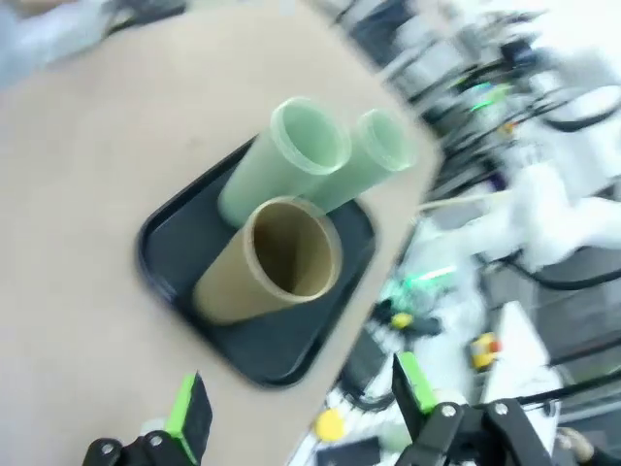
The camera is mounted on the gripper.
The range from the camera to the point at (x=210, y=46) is 52.2cm.
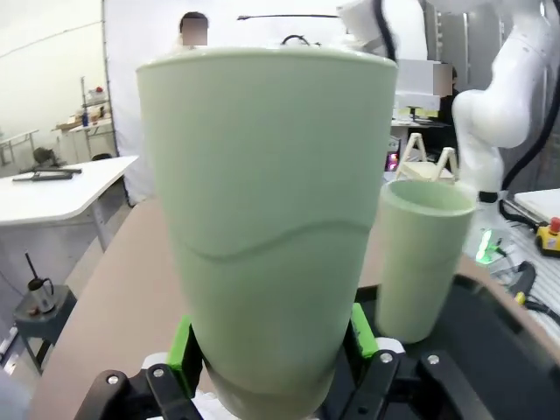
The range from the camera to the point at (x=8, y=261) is 211.7cm.
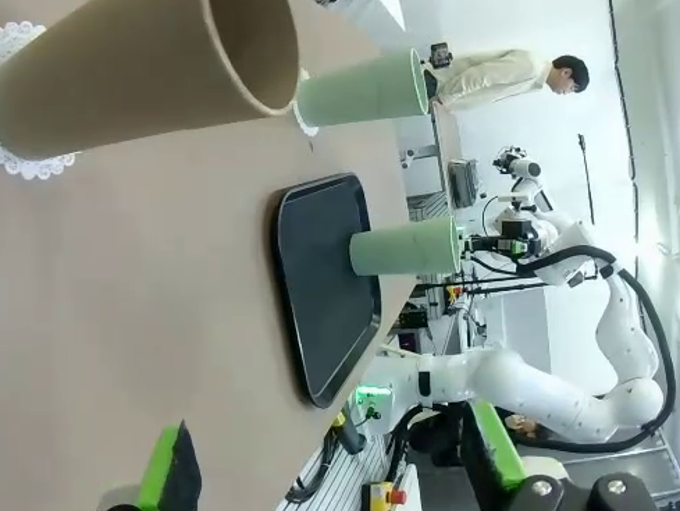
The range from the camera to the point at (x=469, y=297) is 287.3cm.
